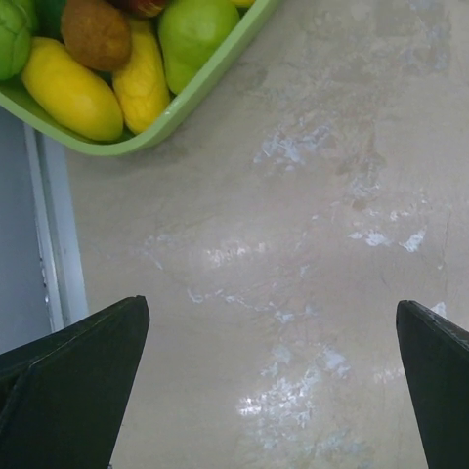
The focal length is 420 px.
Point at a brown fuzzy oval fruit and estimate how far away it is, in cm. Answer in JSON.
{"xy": [95, 23], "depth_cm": 32.7}
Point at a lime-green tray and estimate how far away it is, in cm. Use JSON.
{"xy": [8, 93], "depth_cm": 34.1}
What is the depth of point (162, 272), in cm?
40.9
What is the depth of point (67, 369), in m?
0.09
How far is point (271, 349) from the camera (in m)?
0.40
